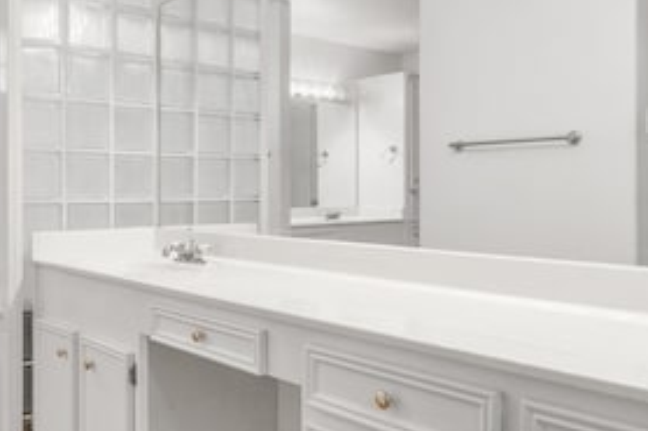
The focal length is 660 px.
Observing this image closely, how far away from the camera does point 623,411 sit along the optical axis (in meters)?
0.92

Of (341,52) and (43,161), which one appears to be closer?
(341,52)

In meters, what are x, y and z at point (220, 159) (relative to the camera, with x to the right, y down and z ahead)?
(-0.40, -0.21, 2.45)

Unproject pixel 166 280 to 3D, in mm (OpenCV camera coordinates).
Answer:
(-452, 183, 1833)

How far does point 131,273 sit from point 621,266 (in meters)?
1.32

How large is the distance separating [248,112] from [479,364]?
1465mm

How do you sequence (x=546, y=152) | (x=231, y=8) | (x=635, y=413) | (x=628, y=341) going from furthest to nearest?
(x=231, y=8) → (x=546, y=152) → (x=628, y=341) → (x=635, y=413)

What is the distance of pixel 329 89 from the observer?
77.8 inches

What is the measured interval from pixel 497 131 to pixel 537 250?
293 mm

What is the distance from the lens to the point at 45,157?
246cm

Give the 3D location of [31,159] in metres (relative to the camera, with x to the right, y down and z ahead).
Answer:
(-1.13, -0.22, 2.42)

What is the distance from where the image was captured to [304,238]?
6.87 feet

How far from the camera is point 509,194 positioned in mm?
1604

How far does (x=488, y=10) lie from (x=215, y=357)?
1053mm

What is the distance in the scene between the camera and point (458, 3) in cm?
166

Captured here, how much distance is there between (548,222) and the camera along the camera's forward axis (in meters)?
1.54

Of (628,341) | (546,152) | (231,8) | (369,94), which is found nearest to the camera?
(628,341)

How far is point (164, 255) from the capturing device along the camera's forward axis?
251 centimetres

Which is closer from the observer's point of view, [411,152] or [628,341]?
[628,341]

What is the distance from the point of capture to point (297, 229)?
2.12m

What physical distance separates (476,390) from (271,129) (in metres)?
1.32

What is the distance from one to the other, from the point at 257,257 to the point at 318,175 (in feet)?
1.24
